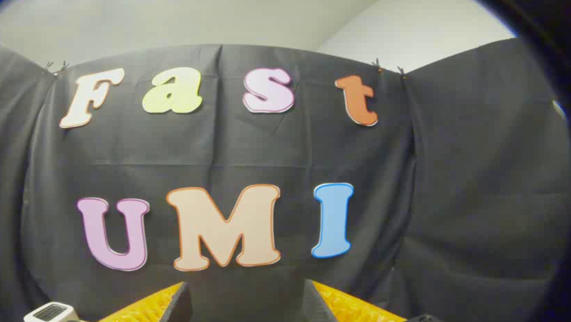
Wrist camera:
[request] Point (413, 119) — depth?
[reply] 96.3 centimeters
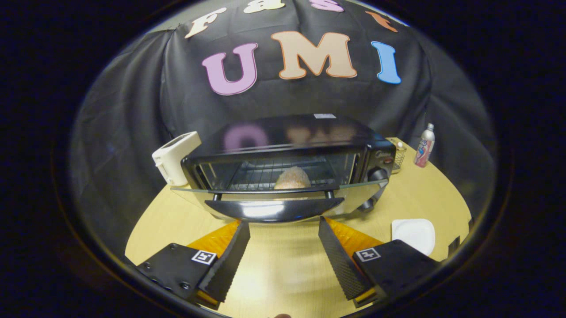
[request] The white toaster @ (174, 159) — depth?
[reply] 37.3 centimeters
